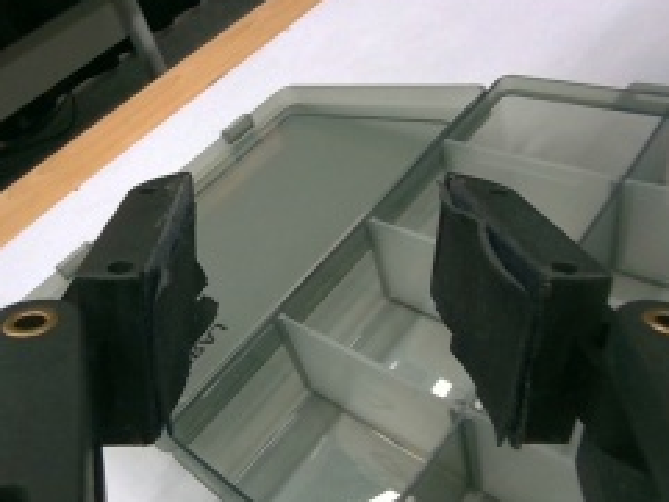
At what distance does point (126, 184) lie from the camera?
1.118 feet

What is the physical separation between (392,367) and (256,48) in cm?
34.5

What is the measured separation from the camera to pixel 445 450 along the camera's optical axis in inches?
5.84

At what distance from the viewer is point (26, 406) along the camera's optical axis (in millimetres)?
62

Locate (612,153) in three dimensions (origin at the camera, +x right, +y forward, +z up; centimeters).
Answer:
(9.8, 22.3, 3.4)

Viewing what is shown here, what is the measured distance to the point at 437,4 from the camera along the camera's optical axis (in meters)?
0.42

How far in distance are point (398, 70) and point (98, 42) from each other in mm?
1572

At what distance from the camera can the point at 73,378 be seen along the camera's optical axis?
2.60 inches

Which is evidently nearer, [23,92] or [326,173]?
[326,173]

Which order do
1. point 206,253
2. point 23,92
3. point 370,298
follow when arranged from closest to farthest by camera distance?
point 370,298
point 206,253
point 23,92

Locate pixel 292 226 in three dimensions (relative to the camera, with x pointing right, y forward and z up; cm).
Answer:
(-2.0, 28.1, 1.2)

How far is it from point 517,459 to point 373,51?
0.30 metres

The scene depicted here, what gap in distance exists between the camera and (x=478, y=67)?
0.35 metres

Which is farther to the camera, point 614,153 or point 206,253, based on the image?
point 206,253

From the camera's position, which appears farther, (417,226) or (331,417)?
(417,226)

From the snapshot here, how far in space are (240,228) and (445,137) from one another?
4.20 inches

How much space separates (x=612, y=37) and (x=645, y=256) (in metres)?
0.19

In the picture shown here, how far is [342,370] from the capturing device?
0.599 feet

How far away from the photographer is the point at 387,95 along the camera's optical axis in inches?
12.89

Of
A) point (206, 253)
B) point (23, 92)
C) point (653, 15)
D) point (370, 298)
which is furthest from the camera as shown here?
point (23, 92)

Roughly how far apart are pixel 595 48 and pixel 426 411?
0.847 ft

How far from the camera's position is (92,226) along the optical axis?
31.9cm

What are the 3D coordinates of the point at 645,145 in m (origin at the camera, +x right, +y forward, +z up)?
(0.101, 0.206, 0.034)
